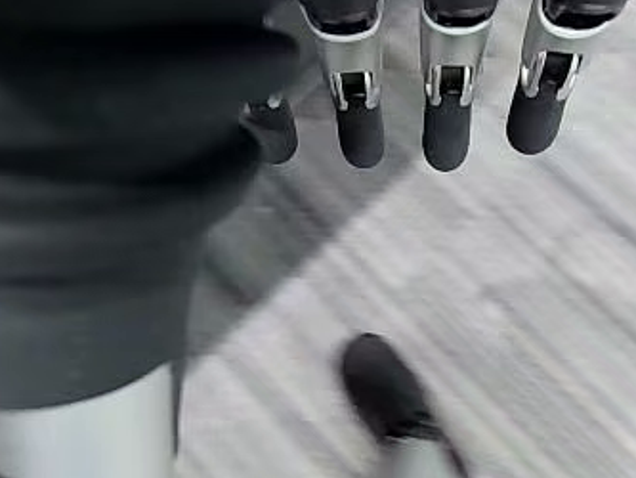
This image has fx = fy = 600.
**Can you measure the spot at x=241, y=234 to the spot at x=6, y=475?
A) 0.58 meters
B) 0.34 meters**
A

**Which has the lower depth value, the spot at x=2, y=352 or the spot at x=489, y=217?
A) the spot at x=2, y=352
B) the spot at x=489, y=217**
A

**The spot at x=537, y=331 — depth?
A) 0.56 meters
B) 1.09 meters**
A

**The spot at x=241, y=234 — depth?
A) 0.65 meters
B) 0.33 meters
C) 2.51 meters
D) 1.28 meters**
A

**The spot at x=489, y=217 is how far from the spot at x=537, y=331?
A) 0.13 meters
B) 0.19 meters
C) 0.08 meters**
A

